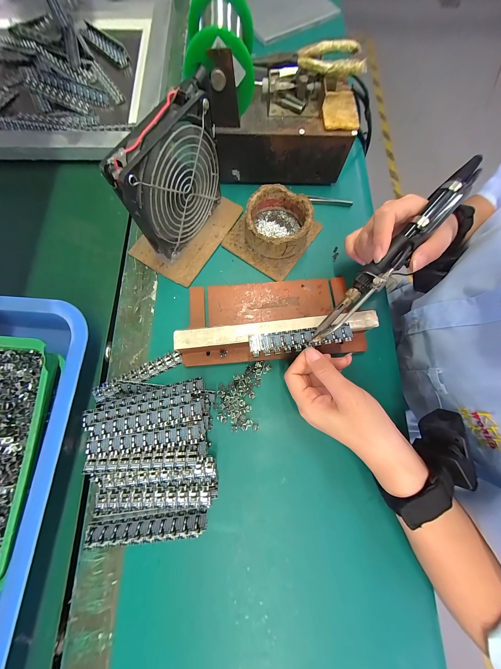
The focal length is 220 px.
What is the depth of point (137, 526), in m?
0.20
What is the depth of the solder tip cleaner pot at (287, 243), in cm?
28.4
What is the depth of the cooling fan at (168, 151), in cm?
24.2
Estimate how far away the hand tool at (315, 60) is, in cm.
24.7
